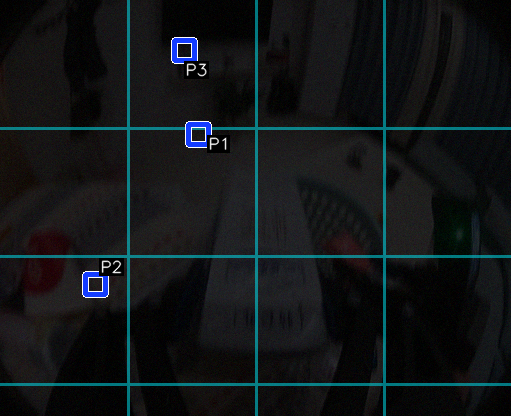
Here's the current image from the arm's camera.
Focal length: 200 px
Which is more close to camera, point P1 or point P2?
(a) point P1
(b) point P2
b
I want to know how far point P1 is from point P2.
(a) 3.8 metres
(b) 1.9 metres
b
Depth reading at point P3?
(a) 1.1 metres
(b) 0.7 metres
a
